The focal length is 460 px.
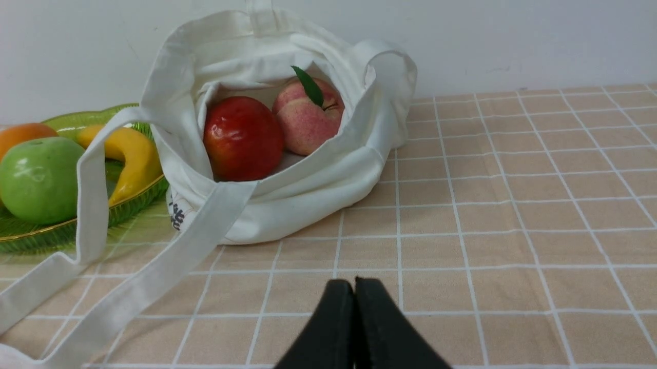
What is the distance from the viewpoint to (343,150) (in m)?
0.358

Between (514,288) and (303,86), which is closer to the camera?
(514,288)

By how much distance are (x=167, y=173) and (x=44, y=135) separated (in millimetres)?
203

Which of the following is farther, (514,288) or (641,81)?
(641,81)

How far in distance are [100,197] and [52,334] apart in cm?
10.7

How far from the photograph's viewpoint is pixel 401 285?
0.333m

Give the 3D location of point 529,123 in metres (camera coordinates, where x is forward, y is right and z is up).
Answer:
(0.519, 0.224, 0.073)

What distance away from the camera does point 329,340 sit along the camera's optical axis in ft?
0.285

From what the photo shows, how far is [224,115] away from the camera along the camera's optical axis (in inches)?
16.86

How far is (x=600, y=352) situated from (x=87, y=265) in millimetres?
367

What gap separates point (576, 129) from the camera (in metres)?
0.500

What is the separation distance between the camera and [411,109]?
1.884 ft

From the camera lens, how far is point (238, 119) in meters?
0.427

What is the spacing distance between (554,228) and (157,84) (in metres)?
0.355

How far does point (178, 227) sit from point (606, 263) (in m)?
0.327

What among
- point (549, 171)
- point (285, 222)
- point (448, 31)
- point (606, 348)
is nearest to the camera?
point (606, 348)

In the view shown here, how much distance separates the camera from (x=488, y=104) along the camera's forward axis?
0.568m

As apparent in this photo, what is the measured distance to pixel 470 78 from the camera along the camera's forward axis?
1.932ft

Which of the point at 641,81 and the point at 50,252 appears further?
the point at 641,81

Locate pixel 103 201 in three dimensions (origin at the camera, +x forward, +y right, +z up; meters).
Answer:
(0.373, -0.179, -0.010)

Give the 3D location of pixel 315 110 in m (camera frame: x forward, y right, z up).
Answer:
(0.459, -0.012, 0.078)

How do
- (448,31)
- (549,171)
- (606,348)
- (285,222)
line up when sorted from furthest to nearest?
1. (448,31)
2. (549,171)
3. (285,222)
4. (606,348)

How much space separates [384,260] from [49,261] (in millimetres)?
256
